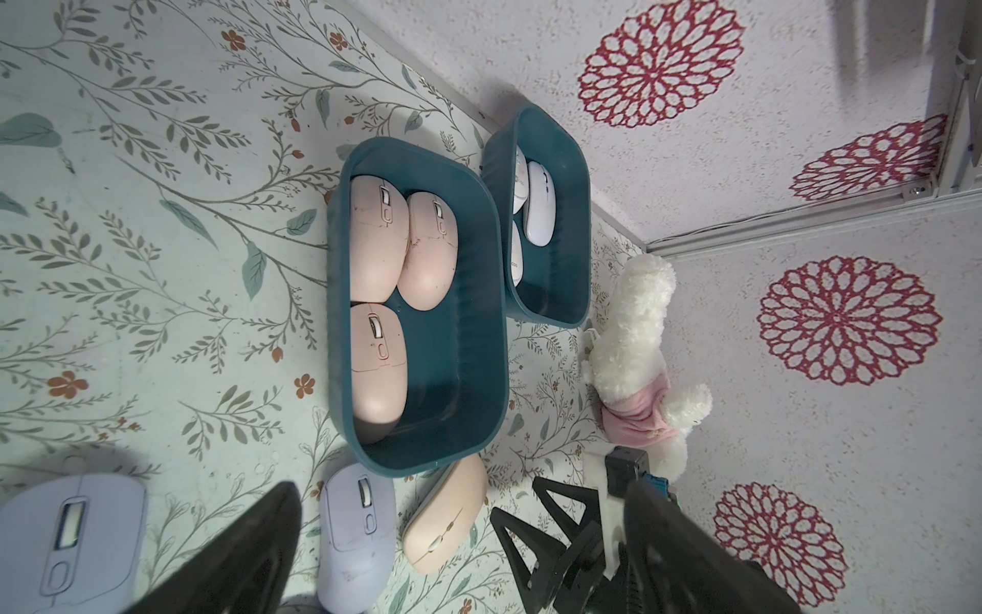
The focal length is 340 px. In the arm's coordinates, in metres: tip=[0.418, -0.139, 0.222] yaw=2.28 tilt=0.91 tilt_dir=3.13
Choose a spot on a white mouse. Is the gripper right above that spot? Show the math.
White mouse: pixel (540, 210)
Going straight down, the gripper lands at: (277, 415)
Error right in the picture ≈ 0.303 m
Error up in the picture ≈ 0.233 m
Picture right, in the arm's axes = (cos(yaw), sin(yaw)) = (cos(2.28), sin(2.28)) = (-0.651, 0.759)
Picture up, in the arm's axes = (-sin(yaw), cos(yaw)) = (-0.759, -0.651)
Move = error right × picture right + error up × picture up = 0.303 × (-0.651, 0.759) + 0.233 × (-0.759, -0.651) = (-0.374, 0.078) m
Target = tip + move = (0.418, -0.139) + (-0.374, 0.078) = (0.044, -0.061) m
Length of the move = √((-0.374)² + 0.078²) = 0.382 m
Lined up (within 0.02 m)? 0.382 ≥ 0.02, so no
